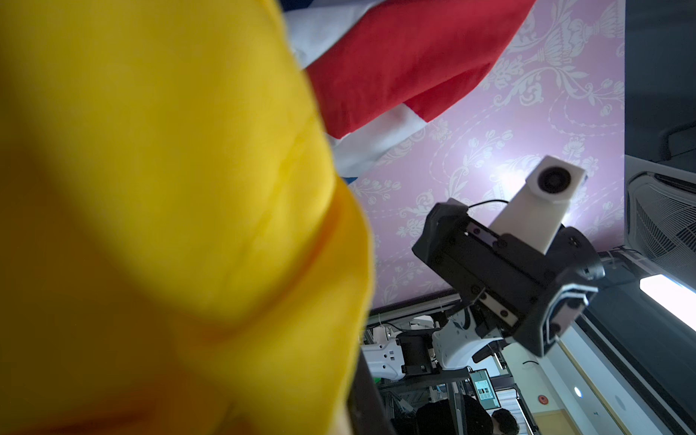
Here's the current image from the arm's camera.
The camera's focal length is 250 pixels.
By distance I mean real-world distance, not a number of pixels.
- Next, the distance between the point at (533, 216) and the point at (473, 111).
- 44.3 cm
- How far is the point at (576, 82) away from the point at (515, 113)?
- 12.6 cm
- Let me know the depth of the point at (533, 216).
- 23.0 cm
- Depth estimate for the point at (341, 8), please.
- 12.8 cm
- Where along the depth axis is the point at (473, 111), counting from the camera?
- 58.6 cm
